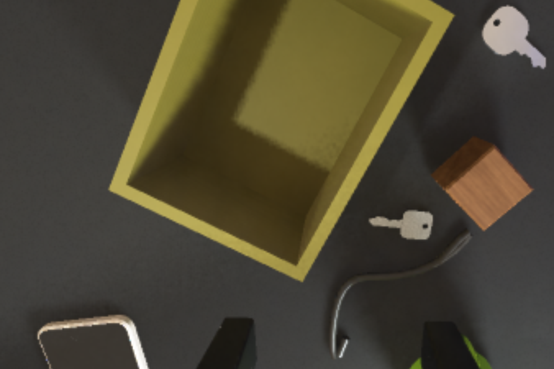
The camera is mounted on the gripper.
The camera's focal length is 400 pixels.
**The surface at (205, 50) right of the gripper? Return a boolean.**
False

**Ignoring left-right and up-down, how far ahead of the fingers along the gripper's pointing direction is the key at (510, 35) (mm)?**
Roughly 146 millimetres ahead of the tips.

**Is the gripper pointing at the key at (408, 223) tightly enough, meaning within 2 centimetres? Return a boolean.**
False

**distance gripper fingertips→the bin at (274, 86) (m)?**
The gap is 0.163 metres.

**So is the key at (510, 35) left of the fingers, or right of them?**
Hmm, right.

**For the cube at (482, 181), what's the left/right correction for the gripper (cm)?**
Close to 7.9 centimetres to the right.

